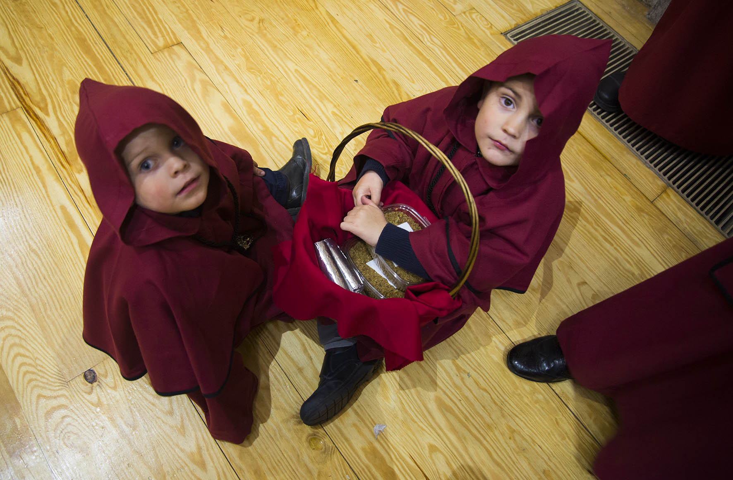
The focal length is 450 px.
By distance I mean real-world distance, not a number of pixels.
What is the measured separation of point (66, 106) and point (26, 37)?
0.31 metres

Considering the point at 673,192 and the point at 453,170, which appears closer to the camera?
the point at 453,170

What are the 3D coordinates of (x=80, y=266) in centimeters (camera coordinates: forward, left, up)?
(111, 71, -7)

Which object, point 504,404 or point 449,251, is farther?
point 504,404

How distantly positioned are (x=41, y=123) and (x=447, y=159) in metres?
1.17

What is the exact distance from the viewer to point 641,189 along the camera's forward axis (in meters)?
1.31

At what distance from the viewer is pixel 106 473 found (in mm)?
951

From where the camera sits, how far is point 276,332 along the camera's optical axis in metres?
1.10

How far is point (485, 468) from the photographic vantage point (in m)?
1.00

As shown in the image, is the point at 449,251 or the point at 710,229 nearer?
the point at 449,251

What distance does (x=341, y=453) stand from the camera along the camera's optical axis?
0.99 metres

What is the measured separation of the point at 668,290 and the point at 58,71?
1.65 meters

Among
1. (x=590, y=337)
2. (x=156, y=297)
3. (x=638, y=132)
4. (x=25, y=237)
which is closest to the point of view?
(x=156, y=297)

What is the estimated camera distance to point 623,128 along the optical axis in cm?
140

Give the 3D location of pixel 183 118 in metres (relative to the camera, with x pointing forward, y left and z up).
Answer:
(0.67, 0.27, 0.18)

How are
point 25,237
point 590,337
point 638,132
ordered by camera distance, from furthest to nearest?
1. point 638,132
2. point 25,237
3. point 590,337

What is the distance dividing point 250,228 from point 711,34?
1211 mm

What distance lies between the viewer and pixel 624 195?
130 cm

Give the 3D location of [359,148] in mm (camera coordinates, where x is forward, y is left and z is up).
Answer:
(1300, 21, 265)

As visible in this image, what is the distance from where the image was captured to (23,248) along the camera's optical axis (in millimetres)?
1117

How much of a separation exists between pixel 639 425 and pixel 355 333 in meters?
0.58

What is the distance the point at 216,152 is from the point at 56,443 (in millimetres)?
721

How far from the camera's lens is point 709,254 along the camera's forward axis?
28.7 inches
